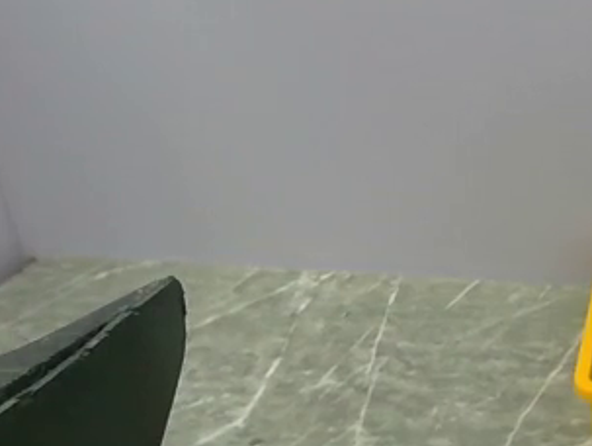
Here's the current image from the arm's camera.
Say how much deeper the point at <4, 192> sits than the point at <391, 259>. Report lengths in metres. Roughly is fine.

about 0.25m

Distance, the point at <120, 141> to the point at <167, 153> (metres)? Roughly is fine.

about 0.07m

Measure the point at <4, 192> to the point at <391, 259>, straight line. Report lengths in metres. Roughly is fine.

about 0.57m

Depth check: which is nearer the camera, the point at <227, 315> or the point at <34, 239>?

the point at <227, 315>

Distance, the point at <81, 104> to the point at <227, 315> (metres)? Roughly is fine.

about 0.33m

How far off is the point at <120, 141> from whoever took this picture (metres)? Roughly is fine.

about 0.99m

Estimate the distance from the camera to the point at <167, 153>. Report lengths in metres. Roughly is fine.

about 0.97m

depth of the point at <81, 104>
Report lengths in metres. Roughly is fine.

about 0.99m

